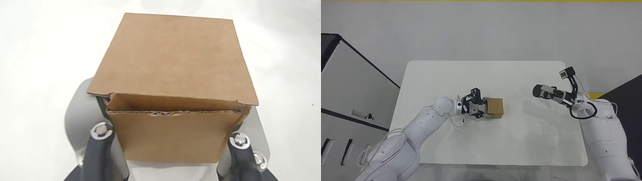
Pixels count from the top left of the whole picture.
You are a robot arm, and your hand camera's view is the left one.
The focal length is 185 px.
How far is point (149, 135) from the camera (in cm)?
10.9
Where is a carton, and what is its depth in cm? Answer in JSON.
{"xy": [174, 61], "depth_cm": 10.5}
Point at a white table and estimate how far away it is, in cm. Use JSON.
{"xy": [8, 42], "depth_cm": 22.2}
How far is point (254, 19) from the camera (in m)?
0.283
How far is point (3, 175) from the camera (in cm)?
14.5
